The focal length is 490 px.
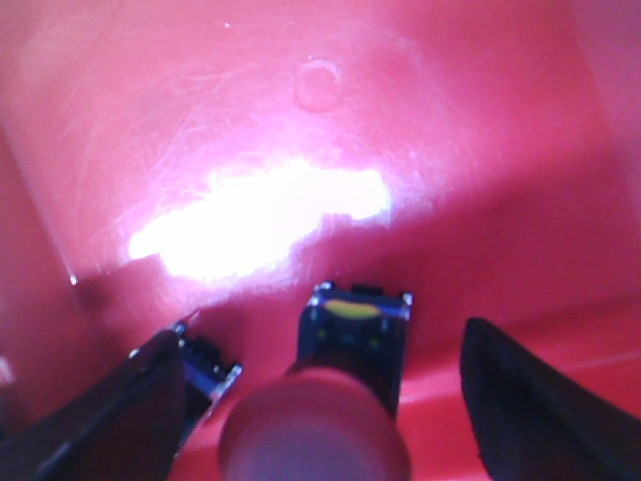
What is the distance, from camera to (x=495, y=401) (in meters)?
0.097

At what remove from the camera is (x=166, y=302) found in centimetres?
18.1

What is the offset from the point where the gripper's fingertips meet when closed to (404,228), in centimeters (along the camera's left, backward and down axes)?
(-2.5, -4.2, -3.2)

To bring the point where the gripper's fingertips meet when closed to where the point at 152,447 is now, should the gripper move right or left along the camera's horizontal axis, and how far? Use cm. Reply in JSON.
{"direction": "left", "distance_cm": 3.5}

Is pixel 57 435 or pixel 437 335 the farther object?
pixel 437 335

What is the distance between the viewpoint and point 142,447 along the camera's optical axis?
9.1 centimetres

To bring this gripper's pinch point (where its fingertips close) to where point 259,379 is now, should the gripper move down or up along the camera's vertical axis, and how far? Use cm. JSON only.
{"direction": "down", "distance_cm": 2.3}

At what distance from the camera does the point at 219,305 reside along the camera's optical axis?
17.7 cm

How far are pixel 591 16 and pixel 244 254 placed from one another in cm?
12.6

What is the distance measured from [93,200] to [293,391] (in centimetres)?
12.2

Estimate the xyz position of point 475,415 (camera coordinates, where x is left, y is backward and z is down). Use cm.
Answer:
(-3.4, -10.9, 4.1)

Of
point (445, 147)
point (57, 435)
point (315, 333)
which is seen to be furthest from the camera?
point (445, 147)

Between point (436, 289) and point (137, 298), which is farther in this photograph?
point (137, 298)

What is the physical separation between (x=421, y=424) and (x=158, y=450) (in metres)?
0.091

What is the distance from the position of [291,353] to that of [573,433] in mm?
115

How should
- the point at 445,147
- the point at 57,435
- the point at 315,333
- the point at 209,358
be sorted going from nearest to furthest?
the point at 57,435 < the point at 315,333 < the point at 445,147 < the point at 209,358

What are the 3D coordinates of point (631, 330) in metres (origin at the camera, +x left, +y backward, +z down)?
(-0.095, -0.150, 0.031)

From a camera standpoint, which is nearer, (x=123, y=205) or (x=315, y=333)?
(x=315, y=333)

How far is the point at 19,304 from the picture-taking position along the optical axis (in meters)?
0.170

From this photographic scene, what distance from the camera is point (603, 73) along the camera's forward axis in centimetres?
13.9

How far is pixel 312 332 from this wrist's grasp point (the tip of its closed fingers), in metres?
0.016

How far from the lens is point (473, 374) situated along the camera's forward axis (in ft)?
0.354

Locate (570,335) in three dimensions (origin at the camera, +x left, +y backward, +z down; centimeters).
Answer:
(-7.8, -15.4, 3.3)

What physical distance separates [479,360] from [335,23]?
0.106 m

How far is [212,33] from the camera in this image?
6.28 inches

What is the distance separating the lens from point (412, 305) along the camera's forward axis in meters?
0.163

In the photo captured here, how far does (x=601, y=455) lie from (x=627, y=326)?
10.3 centimetres
